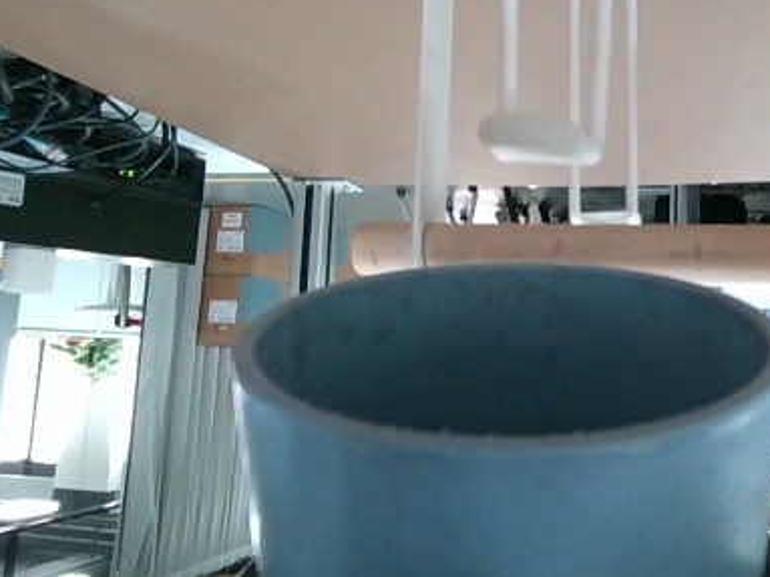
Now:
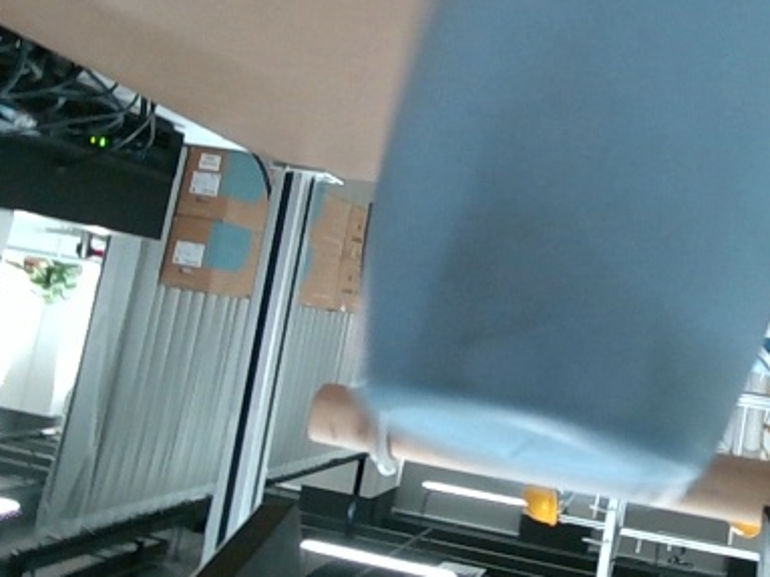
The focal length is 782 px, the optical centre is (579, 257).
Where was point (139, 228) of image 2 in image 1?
[173, 254]
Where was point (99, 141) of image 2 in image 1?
[127, 173]
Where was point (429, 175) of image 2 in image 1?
moved
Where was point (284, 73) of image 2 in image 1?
[292, 67]
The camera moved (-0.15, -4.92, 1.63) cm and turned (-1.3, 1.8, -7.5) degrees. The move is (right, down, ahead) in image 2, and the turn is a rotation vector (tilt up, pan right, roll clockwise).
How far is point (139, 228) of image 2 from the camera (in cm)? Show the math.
Same point in image 1: (173, 254)
Lens distortion: small
Corrected for the turn = (173, 254) rotated by (1.3, -1.8, 7.5) degrees = (146, 181)
Shift in y = 181 - 228 = -47 px
Pixels from centre = 181 - 257 = -76 px
Depth = (focal length × move down - pixels from centre × move ahead) / shift = (782 × (-4.92) - (-76) × 1.63) / (-47) = (-3847.44 - (-123.88)) / (-47) = -3723.56 / (-47) = 79.2 cm
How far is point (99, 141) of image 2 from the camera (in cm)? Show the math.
Same point in image 1: (127, 173)
Lens distortion: small
Corrected for the turn = (127, 173) rotated by (1.3, -1.8, 7.5) degrees = (108, 92)
Shift in y = 92 - 141 = -49 px
Pixels from centre = 92 - 257 = -165 px
Depth = (focal length × move down - pixels from centre × move ahead) / shift = (782 × (-4.92) - (-165) × 1.63) / (-49) = (-3847.44 - (-268.95)) / (-49) = -3578.49 / (-49) = 73.0 cm
